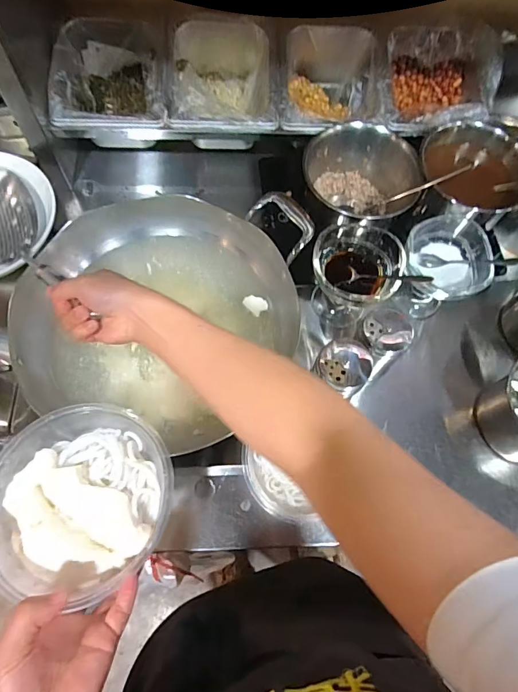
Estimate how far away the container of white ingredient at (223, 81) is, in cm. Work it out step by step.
Edges: (223, 17), (223, 131)
Physical size: about 17.7 cm
Apparent size = 131 - 17 = 114 px
Focal length: about 430 px
Distance = focal length * physical size / apparent size = 430 * 17.7 / 114 = 66.8 cm
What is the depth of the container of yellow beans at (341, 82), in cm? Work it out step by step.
Edges: (315, 24), (315, 134)
Physical size: about 17.0 cm
Apparent size = 134 - 24 = 110 px
Distance = focal length * physical size / apparent size = 430 * 17.0 / 110 = 66.5 cm
